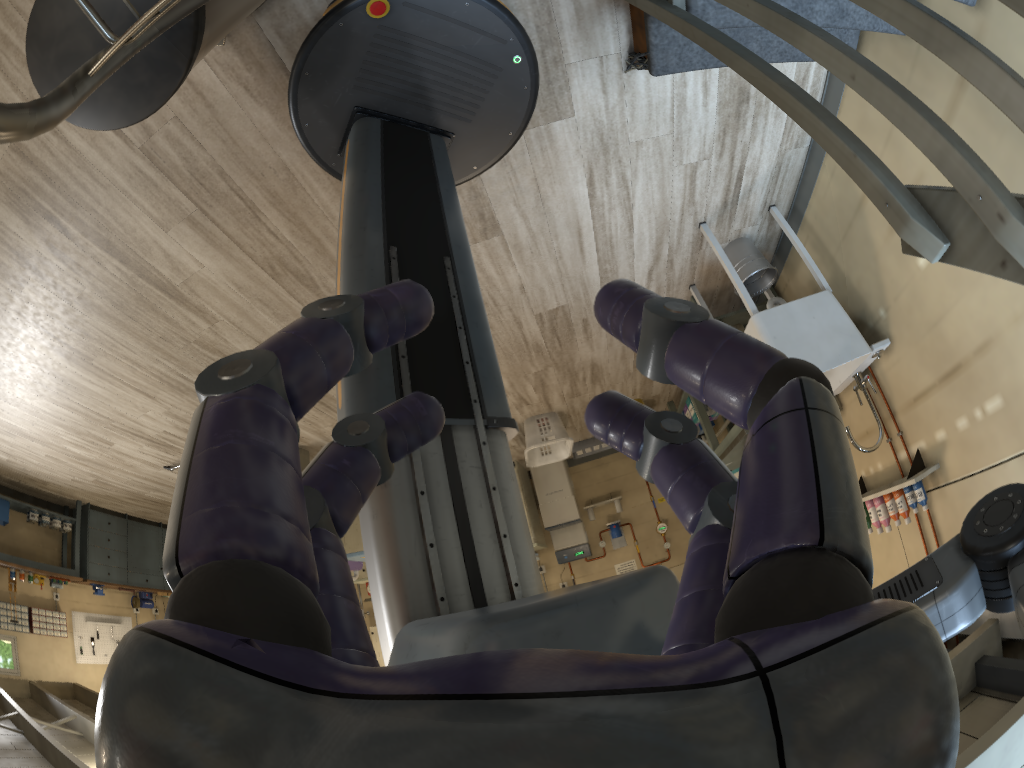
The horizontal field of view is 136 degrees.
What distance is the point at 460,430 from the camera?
544mm

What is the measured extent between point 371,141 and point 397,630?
33.85 inches

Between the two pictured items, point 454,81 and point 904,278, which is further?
point 904,278

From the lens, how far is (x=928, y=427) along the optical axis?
45.91 inches

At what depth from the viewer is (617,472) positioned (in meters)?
4.579

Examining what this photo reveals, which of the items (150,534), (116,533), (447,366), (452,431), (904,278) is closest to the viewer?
(452,431)

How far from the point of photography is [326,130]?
32.44 inches

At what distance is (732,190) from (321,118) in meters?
1.644

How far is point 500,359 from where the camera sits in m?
2.486

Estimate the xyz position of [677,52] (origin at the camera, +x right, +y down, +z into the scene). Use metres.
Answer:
(0.465, -0.931, 0.902)

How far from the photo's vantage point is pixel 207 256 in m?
1.287

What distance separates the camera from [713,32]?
561mm

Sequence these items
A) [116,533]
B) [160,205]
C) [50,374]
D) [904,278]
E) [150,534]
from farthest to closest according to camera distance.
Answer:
[150,534]
[116,533]
[50,374]
[904,278]
[160,205]

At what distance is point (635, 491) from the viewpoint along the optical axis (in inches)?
175.10

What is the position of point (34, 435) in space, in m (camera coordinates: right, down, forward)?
(-3.542, 0.382, 1.767)

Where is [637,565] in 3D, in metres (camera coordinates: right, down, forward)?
(1.314, 1.901, 4.129)

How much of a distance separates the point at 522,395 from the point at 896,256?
94.04 inches

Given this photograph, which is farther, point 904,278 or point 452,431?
point 904,278

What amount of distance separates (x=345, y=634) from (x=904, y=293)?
1933 mm

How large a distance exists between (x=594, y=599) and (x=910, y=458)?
197.1 cm

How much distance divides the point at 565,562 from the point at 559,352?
2.572 meters

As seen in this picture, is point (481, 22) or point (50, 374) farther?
point (50, 374)

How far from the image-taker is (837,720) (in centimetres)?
2.0
